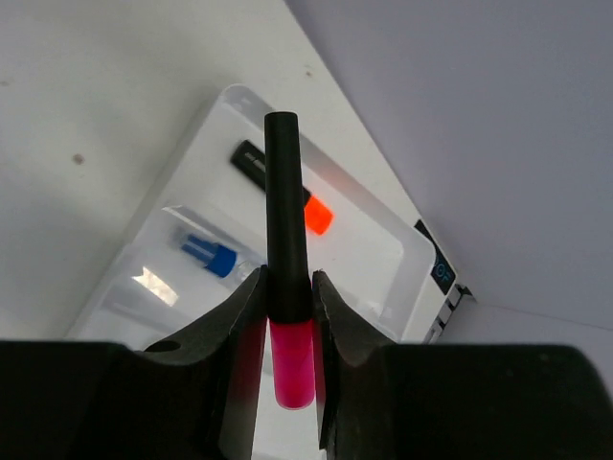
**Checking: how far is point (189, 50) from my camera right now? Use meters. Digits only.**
0.279

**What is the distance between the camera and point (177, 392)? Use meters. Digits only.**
0.048

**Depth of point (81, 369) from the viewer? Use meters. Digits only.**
0.032

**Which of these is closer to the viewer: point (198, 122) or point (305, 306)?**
point (305, 306)

